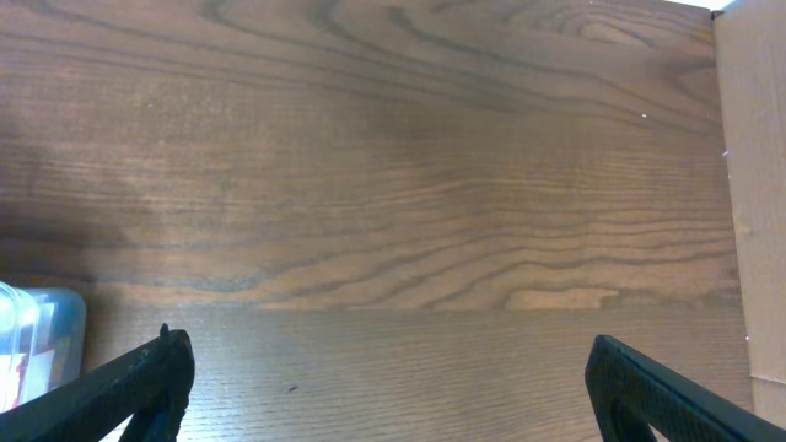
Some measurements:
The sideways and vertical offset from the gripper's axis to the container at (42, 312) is 21cm to the left and 8cm down.
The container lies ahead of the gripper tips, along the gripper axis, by 12cm.
